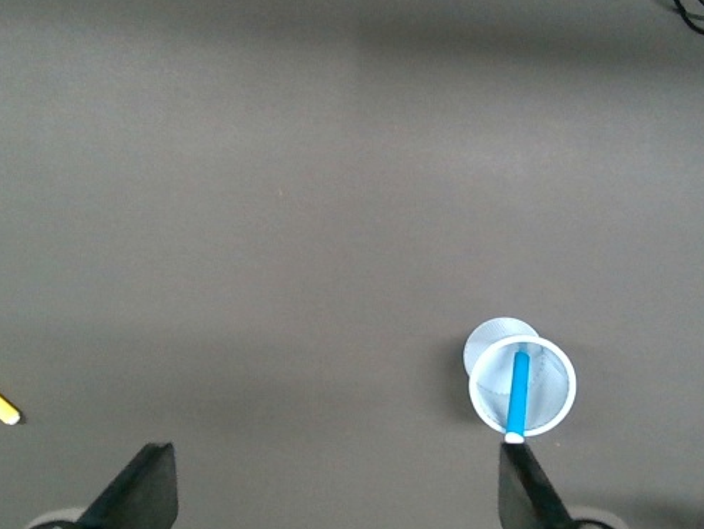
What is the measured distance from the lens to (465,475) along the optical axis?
1.920 ft

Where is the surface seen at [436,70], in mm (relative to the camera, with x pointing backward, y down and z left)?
(-540, -190, -83)

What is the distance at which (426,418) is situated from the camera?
0.581 meters

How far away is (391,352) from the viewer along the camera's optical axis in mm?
576

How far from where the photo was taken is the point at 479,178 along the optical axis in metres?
0.548

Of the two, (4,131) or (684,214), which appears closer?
(684,214)

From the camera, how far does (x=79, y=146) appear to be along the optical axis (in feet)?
1.889

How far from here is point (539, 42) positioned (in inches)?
20.82

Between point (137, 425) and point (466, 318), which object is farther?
point (137, 425)

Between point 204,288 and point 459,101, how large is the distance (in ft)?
1.060

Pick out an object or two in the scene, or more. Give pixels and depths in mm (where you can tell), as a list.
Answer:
- cup (480,382)
- marker (518,394): 485 mm

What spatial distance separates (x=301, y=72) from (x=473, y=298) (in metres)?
0.286

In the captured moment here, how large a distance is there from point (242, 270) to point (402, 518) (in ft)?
1.048

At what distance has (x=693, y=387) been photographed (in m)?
0.555

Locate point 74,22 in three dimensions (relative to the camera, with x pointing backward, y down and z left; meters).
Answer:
(-0.561, -0.246, 0.281)

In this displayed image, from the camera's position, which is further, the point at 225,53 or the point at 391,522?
the point at 391,522

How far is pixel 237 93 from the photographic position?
0.557 meters

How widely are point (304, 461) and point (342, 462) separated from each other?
0.137 feet
